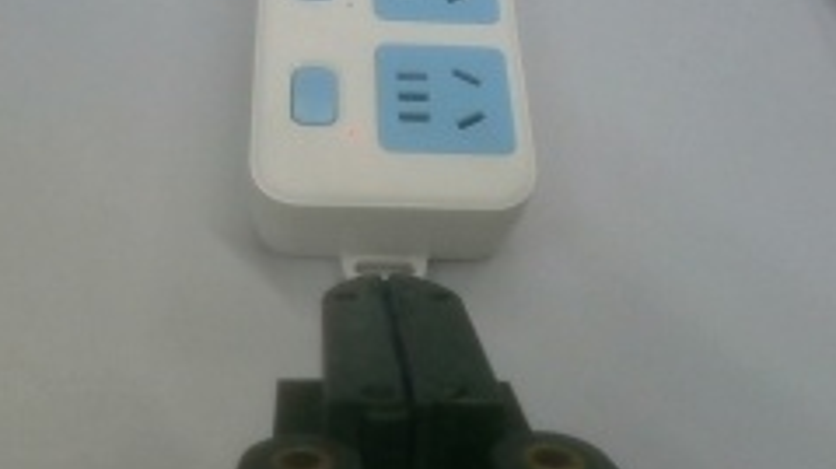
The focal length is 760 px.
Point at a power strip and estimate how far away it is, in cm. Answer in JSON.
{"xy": [393, 141], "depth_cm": 18.8}
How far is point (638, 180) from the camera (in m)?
0.220
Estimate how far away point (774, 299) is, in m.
0.207
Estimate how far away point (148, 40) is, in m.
0.233
